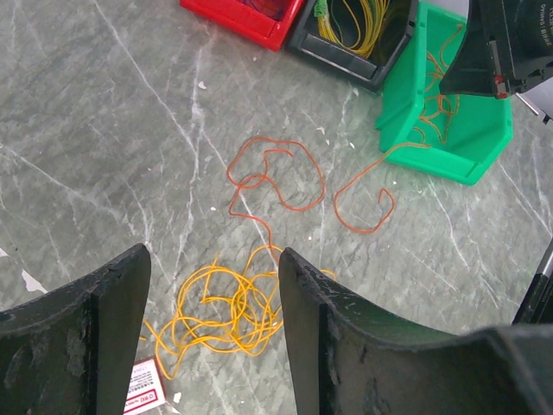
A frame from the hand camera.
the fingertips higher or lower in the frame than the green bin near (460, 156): lower
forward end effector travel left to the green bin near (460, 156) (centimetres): 23.2
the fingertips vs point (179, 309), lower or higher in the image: higher
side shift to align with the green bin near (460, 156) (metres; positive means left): -0.264
